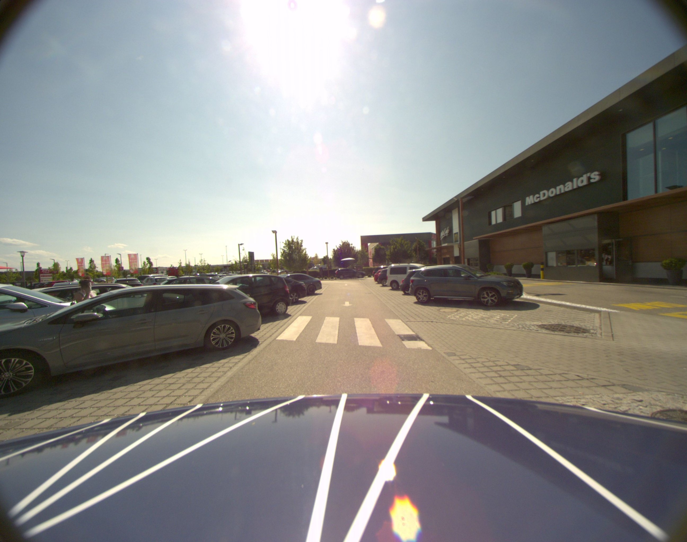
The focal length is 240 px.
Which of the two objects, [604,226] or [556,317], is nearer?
[556,317]

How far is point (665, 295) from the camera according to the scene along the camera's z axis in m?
9.48

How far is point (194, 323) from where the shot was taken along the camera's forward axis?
473 centimetres

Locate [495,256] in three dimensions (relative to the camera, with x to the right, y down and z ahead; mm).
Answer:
(15048, -1708, 24046)

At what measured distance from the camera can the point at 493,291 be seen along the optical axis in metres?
8.91

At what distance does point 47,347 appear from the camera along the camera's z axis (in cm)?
342

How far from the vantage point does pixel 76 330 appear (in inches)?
143

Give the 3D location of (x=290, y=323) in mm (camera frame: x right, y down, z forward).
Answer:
(-1892, 1715, 8320)

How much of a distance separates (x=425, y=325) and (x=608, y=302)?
296 inches

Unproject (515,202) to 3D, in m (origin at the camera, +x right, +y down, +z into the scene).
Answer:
(14.80, -6.23, 20.94)

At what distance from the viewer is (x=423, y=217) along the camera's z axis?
3958 centimetres

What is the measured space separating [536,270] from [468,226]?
11.4 m

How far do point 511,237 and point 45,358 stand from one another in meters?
26.8

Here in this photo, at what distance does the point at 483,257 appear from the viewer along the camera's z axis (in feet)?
81.5

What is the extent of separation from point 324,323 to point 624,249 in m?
16.6

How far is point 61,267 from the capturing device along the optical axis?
5501 cm

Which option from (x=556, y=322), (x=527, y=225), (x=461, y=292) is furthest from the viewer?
(x=527, y=225)

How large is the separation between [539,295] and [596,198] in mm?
8124

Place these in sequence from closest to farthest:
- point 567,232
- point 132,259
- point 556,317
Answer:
1. point 556,317
2. point 567,232
3. point 132,259

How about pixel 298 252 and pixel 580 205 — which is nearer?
pixel 580 205

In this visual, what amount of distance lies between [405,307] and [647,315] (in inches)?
279

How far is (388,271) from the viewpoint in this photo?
58.3 ft

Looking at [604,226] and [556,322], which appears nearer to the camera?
[556,322]
